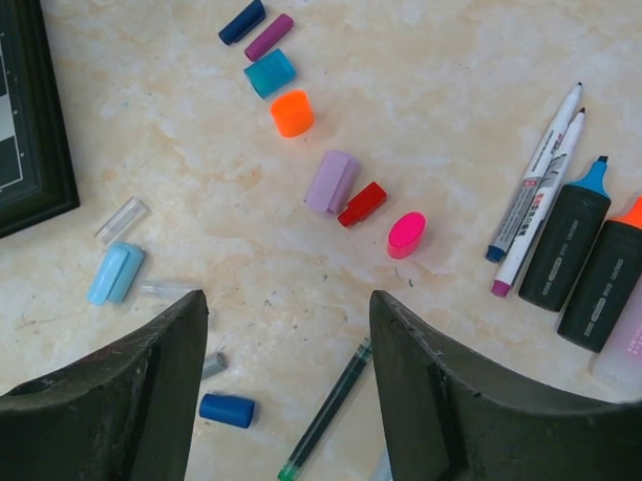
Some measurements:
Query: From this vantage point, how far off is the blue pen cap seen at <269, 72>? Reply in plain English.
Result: 32.4cm from the camera.
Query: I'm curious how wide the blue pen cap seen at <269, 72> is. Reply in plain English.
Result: The blue pen cap seen at <269, 72>: about 3.1cm.
